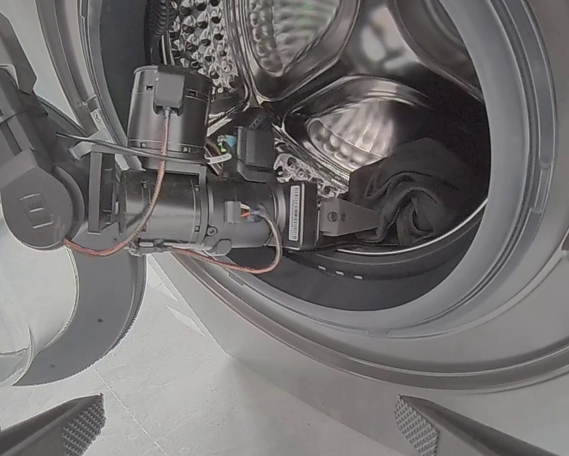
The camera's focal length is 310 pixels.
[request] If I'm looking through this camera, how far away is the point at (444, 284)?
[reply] 0.162 m
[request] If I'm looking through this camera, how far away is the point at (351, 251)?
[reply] 0.311 m
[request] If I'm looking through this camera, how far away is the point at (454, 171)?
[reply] 0.262 m
